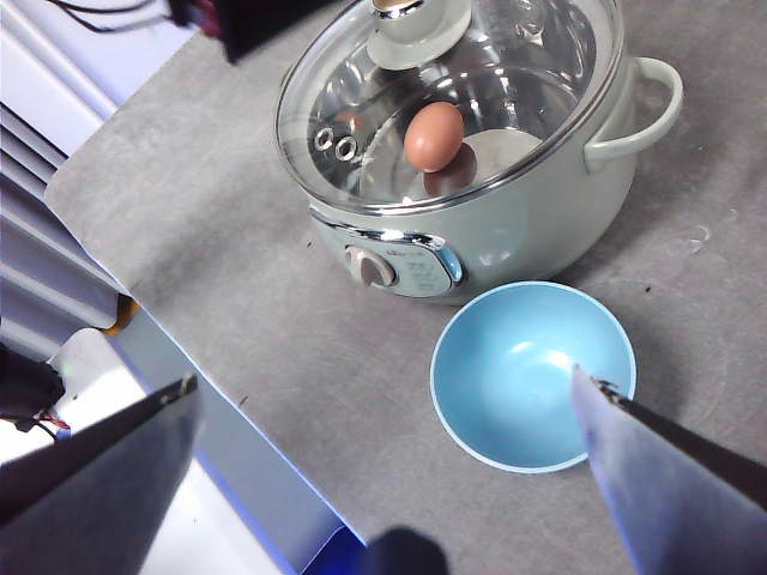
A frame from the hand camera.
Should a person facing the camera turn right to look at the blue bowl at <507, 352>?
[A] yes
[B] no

B

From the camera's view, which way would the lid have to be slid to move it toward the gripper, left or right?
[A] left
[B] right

A

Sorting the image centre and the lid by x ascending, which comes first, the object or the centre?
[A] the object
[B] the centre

B

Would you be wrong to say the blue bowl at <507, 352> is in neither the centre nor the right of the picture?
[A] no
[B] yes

B

